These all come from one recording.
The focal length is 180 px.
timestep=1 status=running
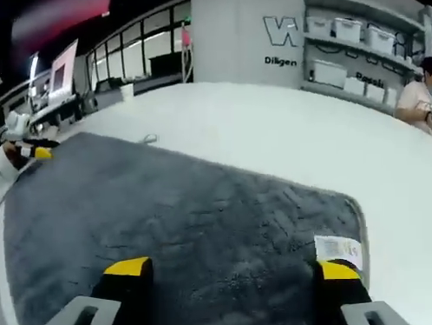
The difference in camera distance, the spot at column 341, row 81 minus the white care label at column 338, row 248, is 148.9 cm.
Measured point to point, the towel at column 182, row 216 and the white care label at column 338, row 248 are 14.7 cm apart.
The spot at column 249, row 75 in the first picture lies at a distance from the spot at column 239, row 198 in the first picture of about 274.4 cm.
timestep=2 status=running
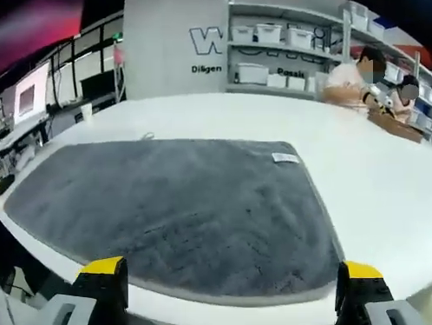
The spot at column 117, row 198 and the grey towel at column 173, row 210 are 10.0 cm apart.
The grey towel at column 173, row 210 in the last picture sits 22.7 cm from the camera.
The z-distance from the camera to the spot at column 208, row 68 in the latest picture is 259.6 cm.
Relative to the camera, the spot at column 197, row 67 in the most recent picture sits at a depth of 259.8 cm.
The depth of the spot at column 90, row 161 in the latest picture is 36.3 cm.
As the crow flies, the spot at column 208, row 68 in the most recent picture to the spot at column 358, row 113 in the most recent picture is 227.0 cm.
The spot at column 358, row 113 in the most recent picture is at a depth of 91.2 cm.
